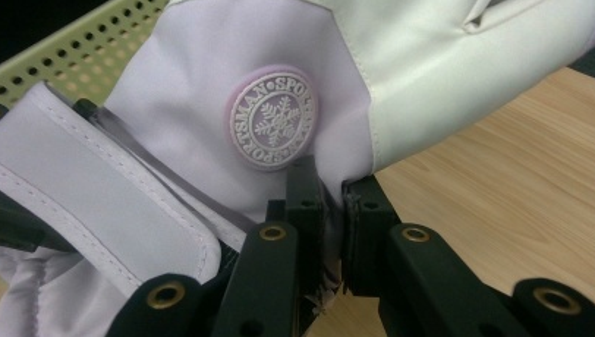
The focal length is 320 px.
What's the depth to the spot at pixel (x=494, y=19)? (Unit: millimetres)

82

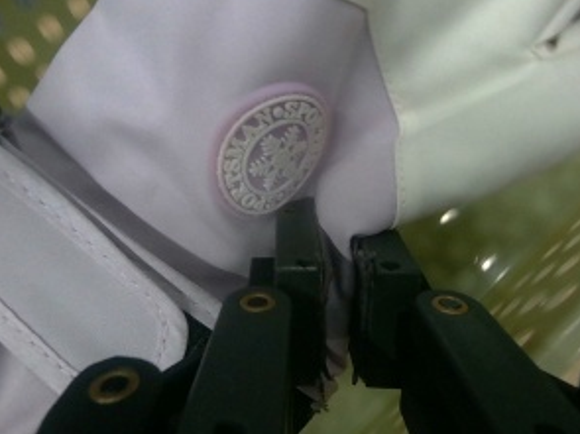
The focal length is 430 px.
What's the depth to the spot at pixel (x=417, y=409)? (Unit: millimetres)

74

